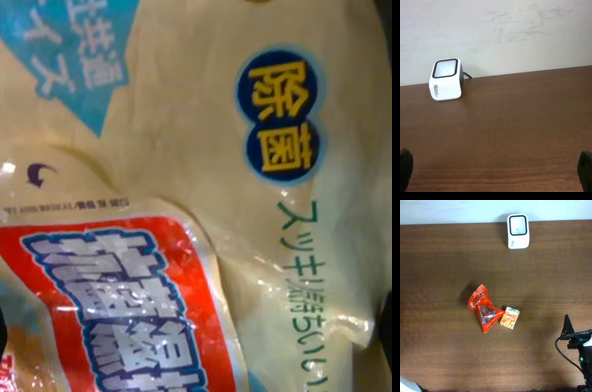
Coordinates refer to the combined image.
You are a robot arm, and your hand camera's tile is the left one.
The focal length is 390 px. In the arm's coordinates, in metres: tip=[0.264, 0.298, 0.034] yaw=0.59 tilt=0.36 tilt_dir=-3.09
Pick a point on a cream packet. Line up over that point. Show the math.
Cream packet: at (174, 142)
Spot straight below the gripper: (194, 315)
Offset right in the picture ≈ -0.002 m
Offset up in the picture ≈ 0.044 m
Picture right, in the arm's axes = (cos(yaw), sin(yaw)) = (cos(0.59), sin(0.59)) = (0.831, 0.556)
Picture up, in the arm's axes = (-sin(yaw), cos(yaw)) = (-0.556, 0.831)
Move = offset right · picture right + offset up · picture up = -0.002 · (0.831, 0.556) + 0.044 · (-0.556, 0.831) = (-0.026, 0.035) m
Goal = tip + move = (0.264, 0.298) + (-0.026, 0.035) = (0.238, 0.333) m
Length of the move = √((-0.026)² + 0.035²) = 0.044 m
Lined up before the move (within 0.02 m)? 0.044 ≥ 0.02, so no
